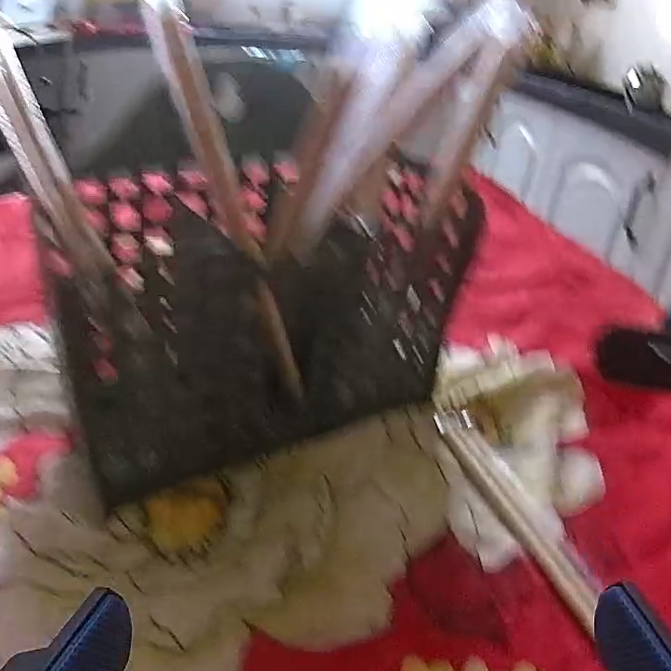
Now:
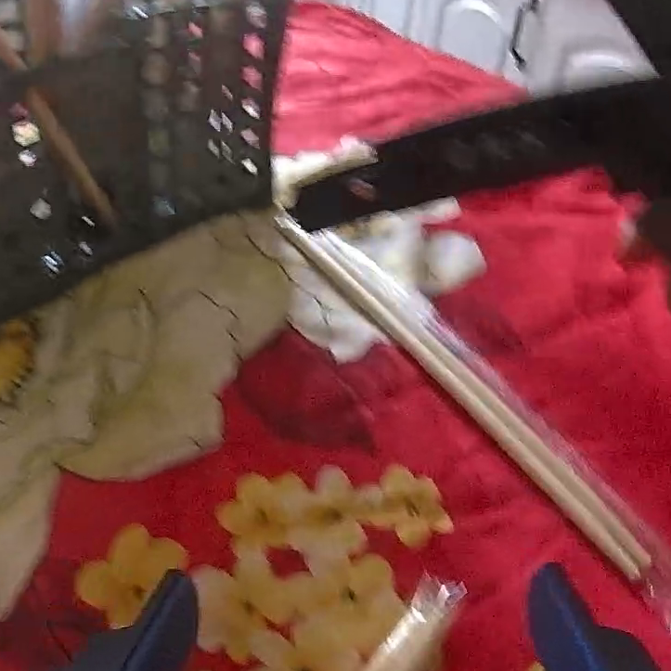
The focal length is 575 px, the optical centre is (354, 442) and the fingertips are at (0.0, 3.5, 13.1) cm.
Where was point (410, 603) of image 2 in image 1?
out of view
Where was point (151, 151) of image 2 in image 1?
[344, 344]
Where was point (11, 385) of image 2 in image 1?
[203, 539]
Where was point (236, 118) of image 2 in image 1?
[417, 323]
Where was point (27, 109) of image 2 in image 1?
[256, 297]
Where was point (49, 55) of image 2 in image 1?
[284, 251]
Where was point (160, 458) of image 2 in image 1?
[339, 634]
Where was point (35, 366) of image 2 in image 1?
[226, 525]
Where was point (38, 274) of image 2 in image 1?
[233, 439]
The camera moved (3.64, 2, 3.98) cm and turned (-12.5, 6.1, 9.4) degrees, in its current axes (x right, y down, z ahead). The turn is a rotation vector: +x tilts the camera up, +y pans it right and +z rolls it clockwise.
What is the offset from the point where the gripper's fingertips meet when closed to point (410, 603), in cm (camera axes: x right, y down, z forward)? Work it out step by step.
Match in image 1: out of view, so can't triangulate
Estimated depth ≈ 13.7 cm
Right of the camera ≈ 1.4 cm
Down from the camera ≈ 4.0 cm
From the fingertips = (right, down, depth) − fingertips = (1.4, 4.0, 13.7) − (0.0, 3.5, 13.1) = (1.4, 0.5, 0.6) cm
Would the fingertips close on that exact spot? yes
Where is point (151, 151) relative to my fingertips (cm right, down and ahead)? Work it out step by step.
Match in image 1: (344, 344)
Lens distortion: too large to triangulate
Estimated depth ≈ 17.9 cm
Right of the camera ≈ -7.3 cm
Down from the camera ≈ -10.5 cm
From the fingertips = (right, down, depth) − fingertips = (-7.3, -10.5, 17.9) − (0.0, 3.5, 13.1) = (-7.3, -14.0, 4.8) cm
Would the fingertips close on that exact spot? no
